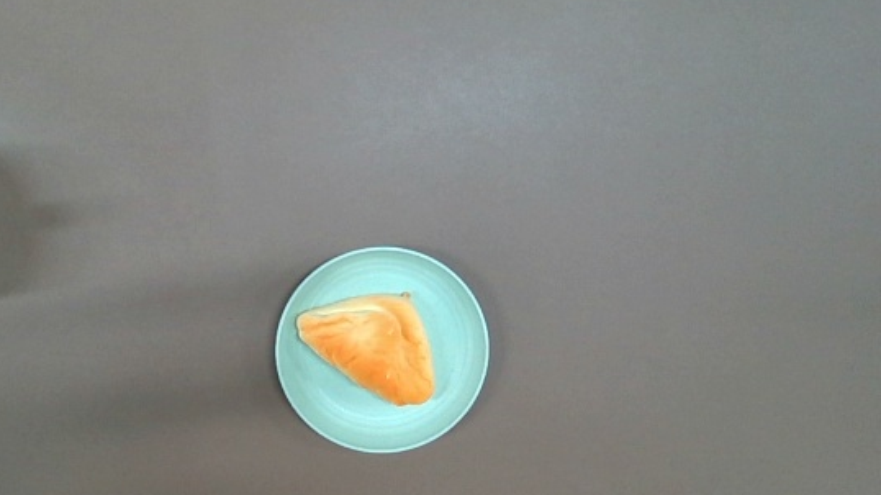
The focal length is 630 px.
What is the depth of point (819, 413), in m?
0.629
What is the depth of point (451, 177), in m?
0.582
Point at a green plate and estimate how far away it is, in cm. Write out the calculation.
Location: (341, 410)
Opposite edges: (275, 349), (488, 349)
Apparent size = 488 - 275 = 213 px
True size ≈ 20.0 cm
Distance = focal length * true size / apparent size = 630 * 20.0 / 213 = 59.2 cm
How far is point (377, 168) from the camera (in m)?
0.580
